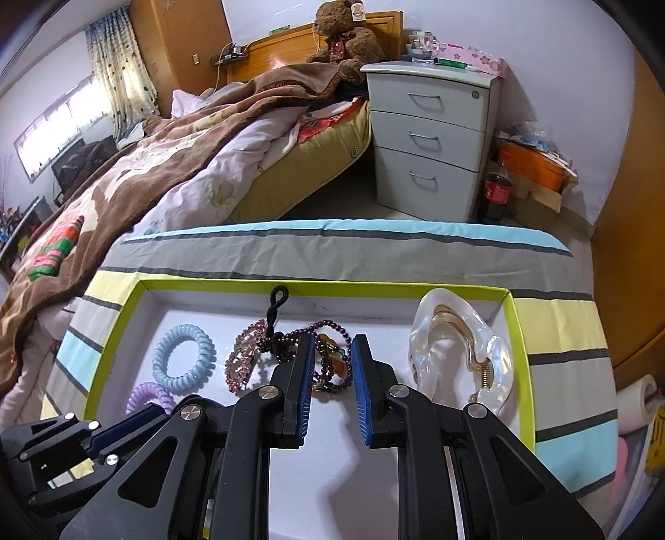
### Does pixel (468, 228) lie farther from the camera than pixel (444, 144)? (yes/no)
no

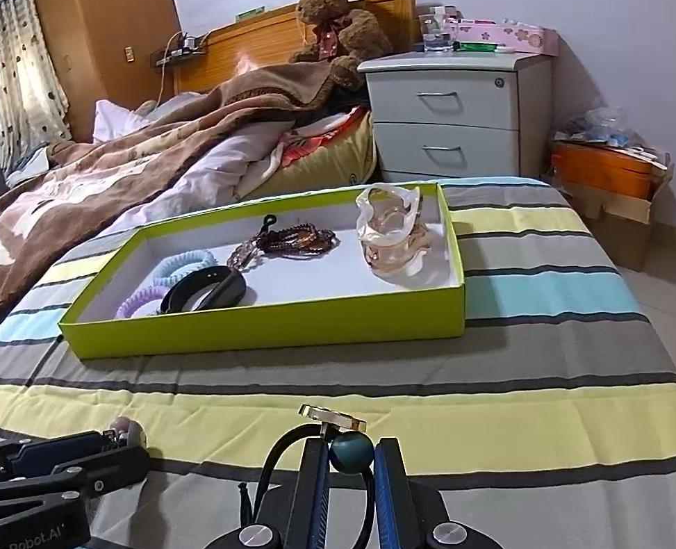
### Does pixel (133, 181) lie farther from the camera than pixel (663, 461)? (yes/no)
yes

